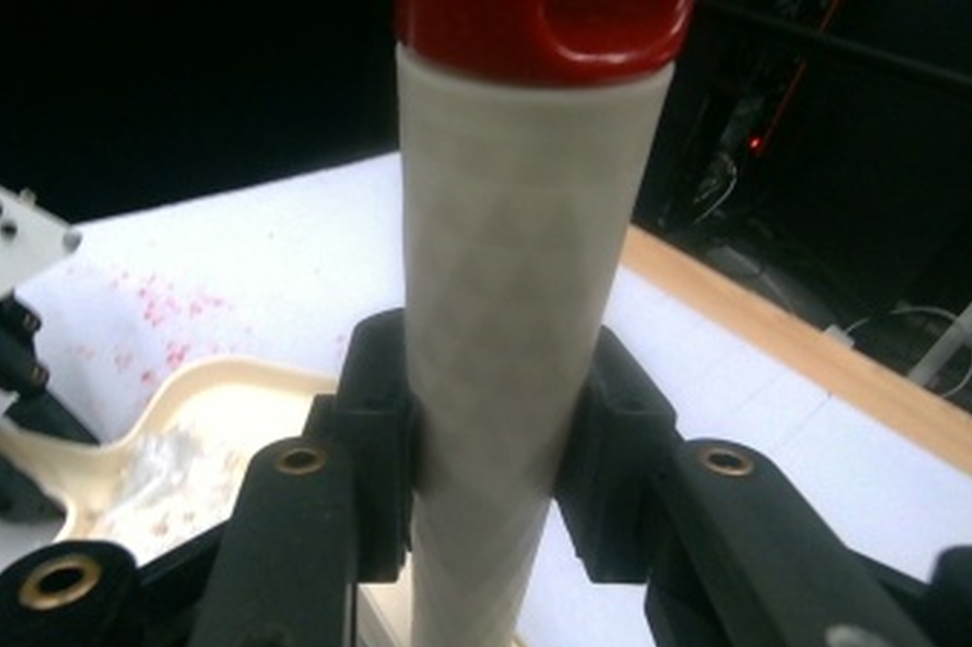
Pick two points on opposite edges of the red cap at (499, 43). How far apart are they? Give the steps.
Real span ≈ 2.5 cm
Endpoints: (401, 43), (680, 43)
Span in the image = 680 - 401 = 279 px
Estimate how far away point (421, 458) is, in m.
0.088
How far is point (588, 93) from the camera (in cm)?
5.4
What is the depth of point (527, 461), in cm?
8.4
